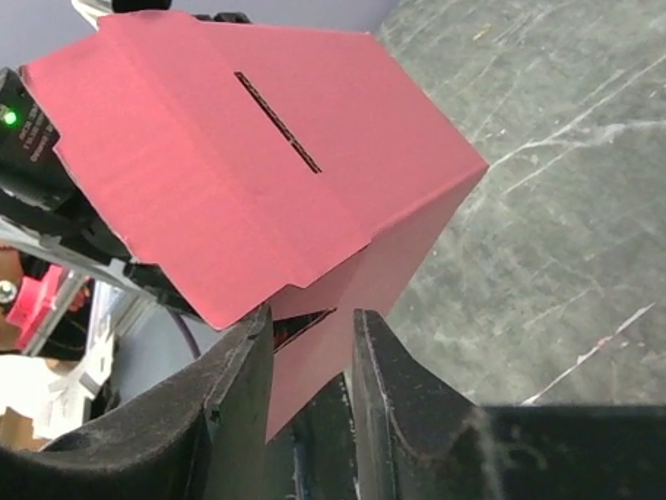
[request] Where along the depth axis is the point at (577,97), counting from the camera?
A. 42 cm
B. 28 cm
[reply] A.
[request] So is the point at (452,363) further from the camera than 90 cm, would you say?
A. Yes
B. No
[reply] B.
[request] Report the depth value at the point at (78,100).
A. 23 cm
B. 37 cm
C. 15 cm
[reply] C.
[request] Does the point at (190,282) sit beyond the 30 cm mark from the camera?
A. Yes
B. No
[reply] B.
